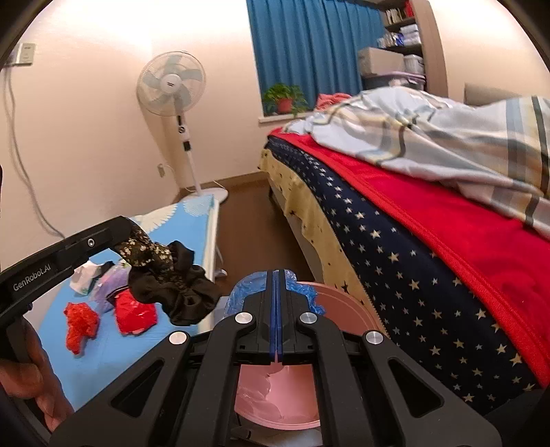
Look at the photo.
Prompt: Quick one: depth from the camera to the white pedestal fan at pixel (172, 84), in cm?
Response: Roughly 92.1 centimetres.

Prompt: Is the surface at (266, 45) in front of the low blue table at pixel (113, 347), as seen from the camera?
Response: No

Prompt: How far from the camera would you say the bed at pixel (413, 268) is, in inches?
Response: 6.9 inches.

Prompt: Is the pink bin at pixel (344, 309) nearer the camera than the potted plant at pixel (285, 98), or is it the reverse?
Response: The pink bin, it seems.

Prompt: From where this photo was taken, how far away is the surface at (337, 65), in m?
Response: Close to 1.787 metres.

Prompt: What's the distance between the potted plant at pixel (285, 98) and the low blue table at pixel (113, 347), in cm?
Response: 191.6 centimetres or so.

